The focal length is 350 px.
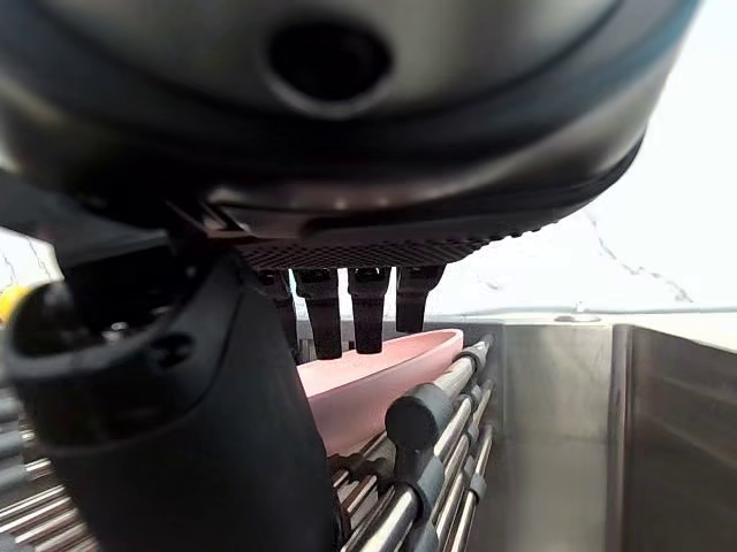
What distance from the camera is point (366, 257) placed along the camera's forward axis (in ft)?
0.26

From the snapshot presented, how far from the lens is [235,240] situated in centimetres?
6.4

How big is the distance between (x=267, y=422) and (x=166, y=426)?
0.056ft

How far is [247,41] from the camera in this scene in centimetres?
4.2

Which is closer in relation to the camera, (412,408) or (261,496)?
(261,496)

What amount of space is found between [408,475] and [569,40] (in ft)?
0.35

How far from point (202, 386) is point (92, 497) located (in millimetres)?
23

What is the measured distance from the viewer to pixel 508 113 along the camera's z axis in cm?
5.1

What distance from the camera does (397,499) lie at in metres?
0.10

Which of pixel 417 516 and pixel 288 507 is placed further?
pixel 417 516

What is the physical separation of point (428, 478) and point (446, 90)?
0.340 ft

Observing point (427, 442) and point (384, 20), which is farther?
point (427, 442)

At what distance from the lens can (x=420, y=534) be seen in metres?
0.10

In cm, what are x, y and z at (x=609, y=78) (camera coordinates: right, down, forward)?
(3.5, -3.0, 5.0)

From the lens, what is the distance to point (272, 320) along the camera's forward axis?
6.7 cm

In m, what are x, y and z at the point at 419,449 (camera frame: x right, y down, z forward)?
(0.015, 0.048, 0.103)

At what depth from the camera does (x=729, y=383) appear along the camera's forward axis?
157 mm

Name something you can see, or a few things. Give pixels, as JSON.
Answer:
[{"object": "plate", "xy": [369, 385]}]
